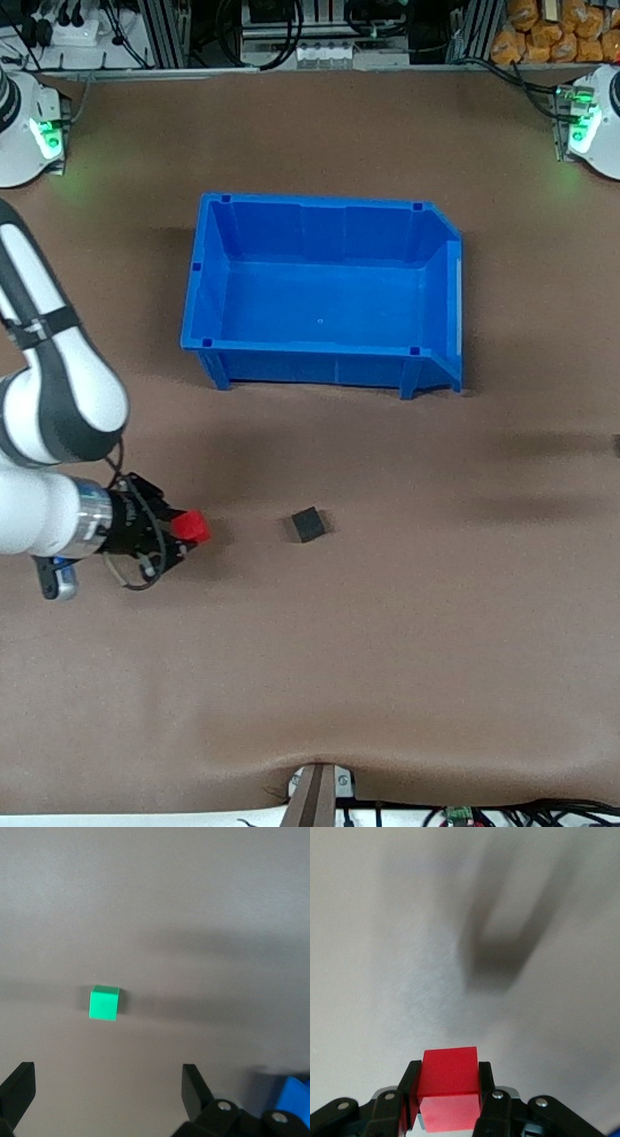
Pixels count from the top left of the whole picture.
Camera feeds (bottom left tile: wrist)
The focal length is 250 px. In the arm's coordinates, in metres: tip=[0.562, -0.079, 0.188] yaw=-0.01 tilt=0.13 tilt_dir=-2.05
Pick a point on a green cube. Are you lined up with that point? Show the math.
Green cube: pixel (105, 1003)
Going straight down, the gripper lands at: (125, 1002)
Gap right in the picture ≈ -0.024 m
Gap up in the picture ≈ 0.007 m
Picture right, in the arm's axes = (cos(yaw), sin(yaw)) = (cos(-0.01), sin(-0.01)) = (1.000, -0.010)
Picture up, in the arm's axes = (-sin(yaw), cos(yaw)) = (0.010, 1.000)
Move = gap right × picture right + gap up × picture up = -0.024 × (1.000, -0.010) + 0.007 × (0.010, 1.000) = (-0.024, 0.007) m
Target = tip + move = (0.562, -0.079) + (-0.024, 0.007) = (0.538, -0.072) m
Distance to move = √((-0.024)² + 0.007²) = 0.025 m
Lined up (within 0.02 m)? 0.025 ≥ 0.02, so no
